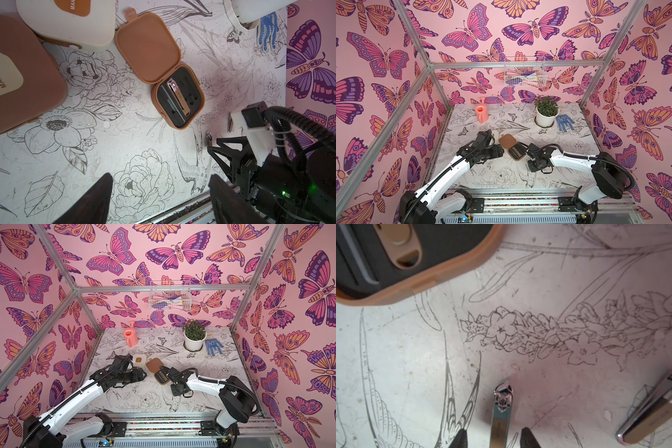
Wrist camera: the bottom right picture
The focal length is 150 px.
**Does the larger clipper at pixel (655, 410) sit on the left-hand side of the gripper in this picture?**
no

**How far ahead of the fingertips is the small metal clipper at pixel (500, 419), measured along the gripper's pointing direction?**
Approximately 1.1 centimeters.

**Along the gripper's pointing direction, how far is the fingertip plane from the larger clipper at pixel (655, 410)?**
0.6 centimeters in the pointing direction.

